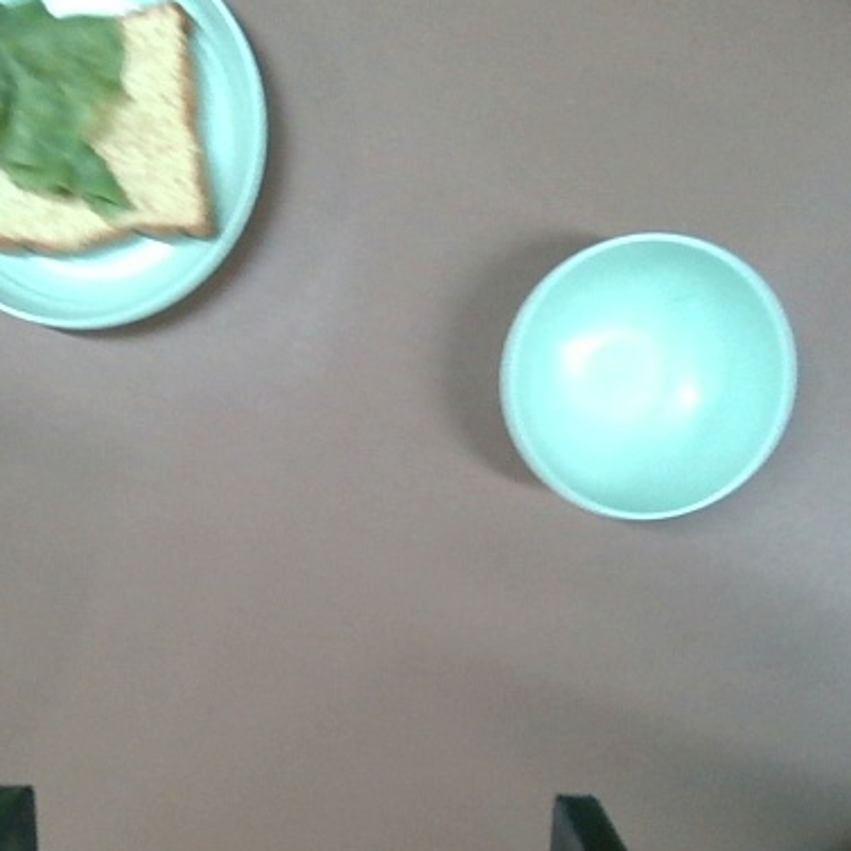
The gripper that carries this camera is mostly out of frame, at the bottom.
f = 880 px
To aim the arm at the green bowl at pixel (646, 378), jog it 16.6 cm to the right and 10.6 cm up.
Only counting the approach direction, the green bowl at pixel (646, 378) is forward of the fingertip plane by 30.6 cm.
On the wrist cam picture, the pale green plate at pixel (120, 285) is away from where the fingers aim, vertically, by 15.7 cm up.
Horizontally, the pale green plate at pixel (120, 285) is offset from the gripper to the left.
